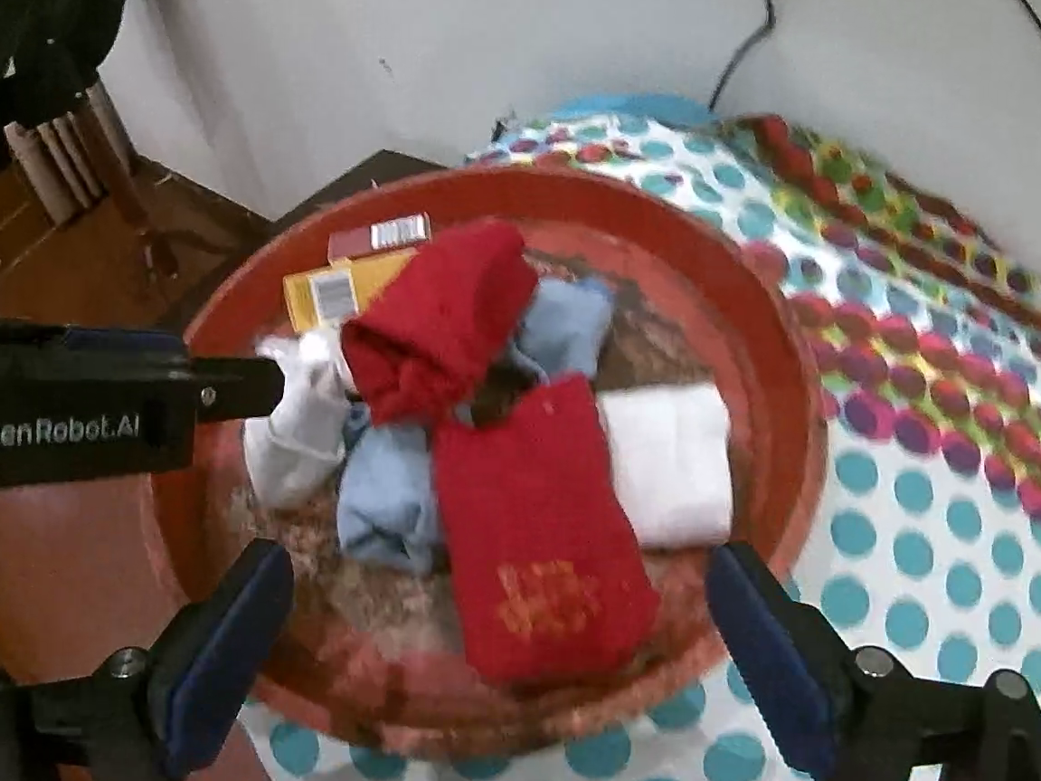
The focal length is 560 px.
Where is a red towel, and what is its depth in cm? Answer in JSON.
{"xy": [553, 592], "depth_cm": 16.5}
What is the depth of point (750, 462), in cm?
23.8
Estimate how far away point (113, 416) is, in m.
0.086
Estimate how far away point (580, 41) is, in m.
0.437
